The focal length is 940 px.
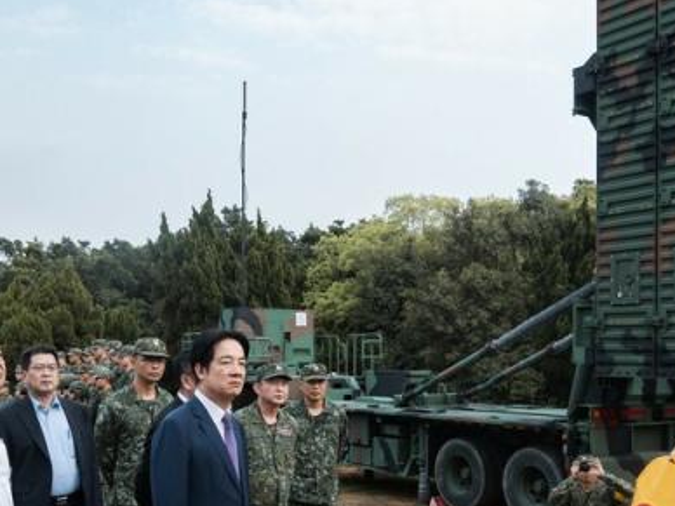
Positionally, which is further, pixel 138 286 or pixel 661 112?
pixel 138 286

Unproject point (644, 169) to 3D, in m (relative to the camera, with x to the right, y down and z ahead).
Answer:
(2.91, -0.77, 8.97)

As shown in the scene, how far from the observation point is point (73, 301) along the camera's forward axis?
33128mm

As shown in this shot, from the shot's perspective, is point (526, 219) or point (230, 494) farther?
point (526, 219)

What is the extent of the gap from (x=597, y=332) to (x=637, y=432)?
1178 mm

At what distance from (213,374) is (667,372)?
19.8 ft

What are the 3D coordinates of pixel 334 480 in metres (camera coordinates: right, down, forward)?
(-0.02, 1.63, 6.57)

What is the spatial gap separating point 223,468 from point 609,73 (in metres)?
6.93

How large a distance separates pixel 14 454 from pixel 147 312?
36.7 m

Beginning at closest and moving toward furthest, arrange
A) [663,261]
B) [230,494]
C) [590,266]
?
[230,494] < [663,261] < [590,266]

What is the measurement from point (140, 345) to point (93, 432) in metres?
0.93

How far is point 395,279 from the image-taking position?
111ft

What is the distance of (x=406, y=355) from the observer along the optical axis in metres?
27.6

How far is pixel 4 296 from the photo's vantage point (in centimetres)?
3494

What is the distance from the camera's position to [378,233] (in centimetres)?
4132

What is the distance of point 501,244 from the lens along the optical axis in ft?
89.6

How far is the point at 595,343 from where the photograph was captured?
9401 mm

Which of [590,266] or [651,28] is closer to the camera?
[651,28]

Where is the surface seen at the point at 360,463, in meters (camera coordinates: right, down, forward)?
(0.33, 2.97, 12.97)

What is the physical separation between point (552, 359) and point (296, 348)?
762 centimetres

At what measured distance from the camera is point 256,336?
14395 mm

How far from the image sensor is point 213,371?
384 centimetres

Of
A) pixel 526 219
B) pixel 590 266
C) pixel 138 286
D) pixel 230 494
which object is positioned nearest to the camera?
pixel 230 494
